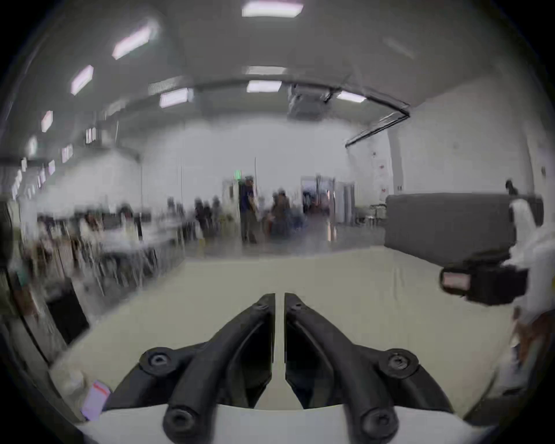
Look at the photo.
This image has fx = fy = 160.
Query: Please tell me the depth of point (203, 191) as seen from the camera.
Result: Close to 270.2 in.
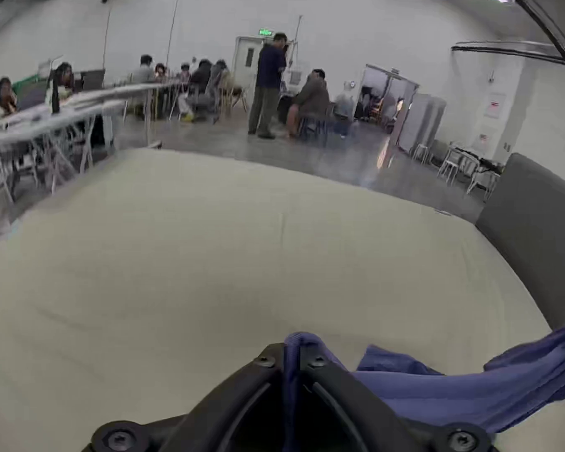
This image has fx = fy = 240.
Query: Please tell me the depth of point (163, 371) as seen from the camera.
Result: Close to 11.1 in.
